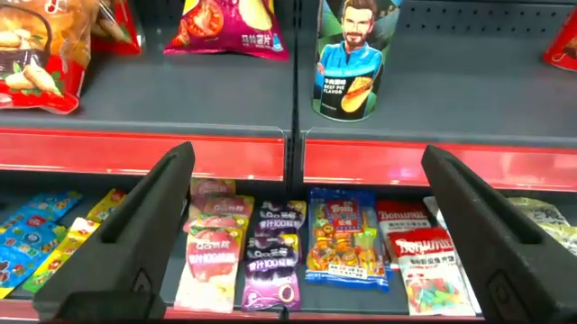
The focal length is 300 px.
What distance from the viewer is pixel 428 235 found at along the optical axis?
62.8 centimetres

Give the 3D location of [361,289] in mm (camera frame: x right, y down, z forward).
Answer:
(144, 241, 576)

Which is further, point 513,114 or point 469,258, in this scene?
point 513,114

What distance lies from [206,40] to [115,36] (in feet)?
0.41

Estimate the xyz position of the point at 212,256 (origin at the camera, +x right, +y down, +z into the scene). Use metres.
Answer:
(-0.152, 0.180, 0.591)

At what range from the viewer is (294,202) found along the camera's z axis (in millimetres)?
691

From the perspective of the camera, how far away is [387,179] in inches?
10.56

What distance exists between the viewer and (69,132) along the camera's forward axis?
0.27 metres

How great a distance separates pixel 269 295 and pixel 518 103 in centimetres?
48.4

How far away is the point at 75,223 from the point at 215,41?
1.756 feet

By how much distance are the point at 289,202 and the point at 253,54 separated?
0.39 metres

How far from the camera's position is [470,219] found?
91 mm

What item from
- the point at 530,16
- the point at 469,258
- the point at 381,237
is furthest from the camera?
the point at 381,237

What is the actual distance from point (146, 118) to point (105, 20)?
0.21 metres

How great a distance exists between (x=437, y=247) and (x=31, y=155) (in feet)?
2.18

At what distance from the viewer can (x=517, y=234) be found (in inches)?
3.15

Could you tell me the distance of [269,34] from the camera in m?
0.38

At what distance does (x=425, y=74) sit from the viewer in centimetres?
36.4

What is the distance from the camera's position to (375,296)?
56.9 cm

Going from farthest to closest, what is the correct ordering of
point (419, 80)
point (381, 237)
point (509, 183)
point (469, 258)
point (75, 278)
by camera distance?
point (381, 237) > point (419, 80) > point (509, 183) > point (469, 258) > point (75, 278)

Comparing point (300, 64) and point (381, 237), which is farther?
point (381, 237)

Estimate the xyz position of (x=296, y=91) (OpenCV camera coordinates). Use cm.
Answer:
(0.9, -8.6, 33.8)
